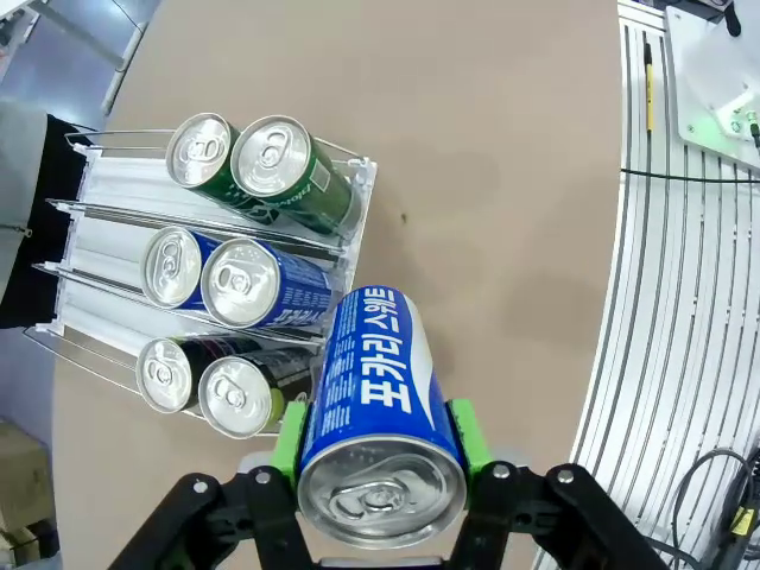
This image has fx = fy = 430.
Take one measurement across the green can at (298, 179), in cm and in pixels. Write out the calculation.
Real size ≈ 4.8 cm
Edge pixels: (281, 211), (319, 144)
Size in pixels = √((319 − 281)² + (211 − 144)²) = 77 px
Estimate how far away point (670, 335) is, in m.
0.437
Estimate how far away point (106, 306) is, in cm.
41.2
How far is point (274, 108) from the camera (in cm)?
39.8
